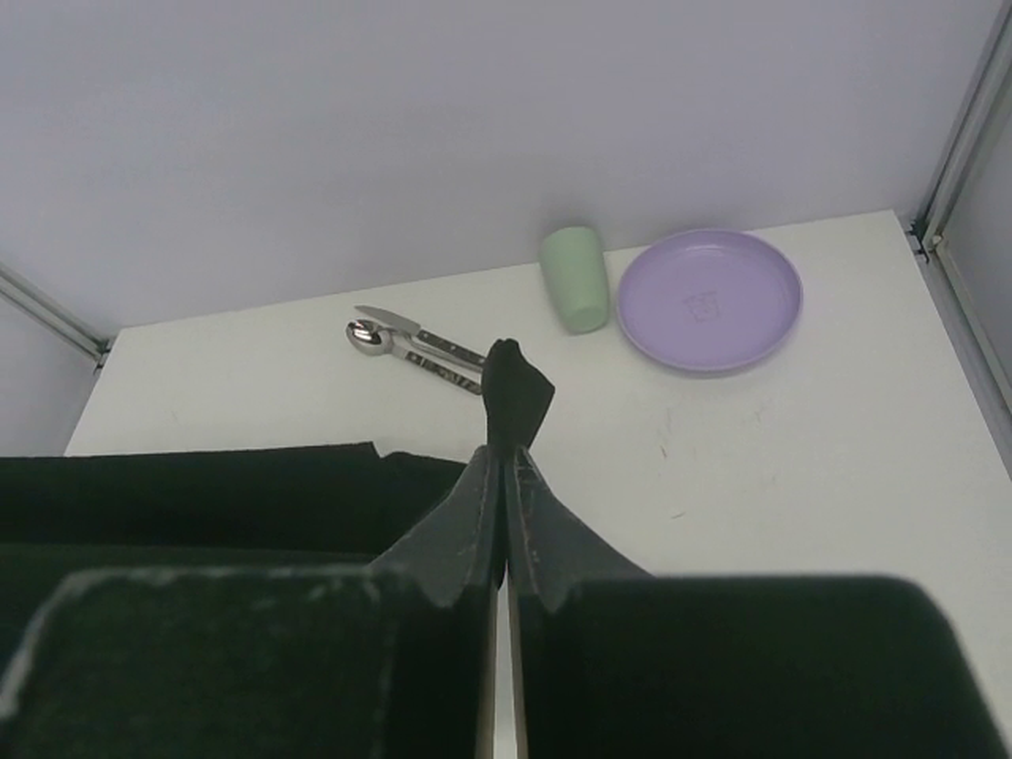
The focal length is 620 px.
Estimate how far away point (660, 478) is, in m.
0.61
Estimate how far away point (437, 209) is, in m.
0.74
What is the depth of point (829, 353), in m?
0.64
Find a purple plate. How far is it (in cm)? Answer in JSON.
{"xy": [709, 298], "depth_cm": 71.0}
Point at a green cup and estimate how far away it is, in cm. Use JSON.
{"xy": [576, 279], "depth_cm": 70.7}
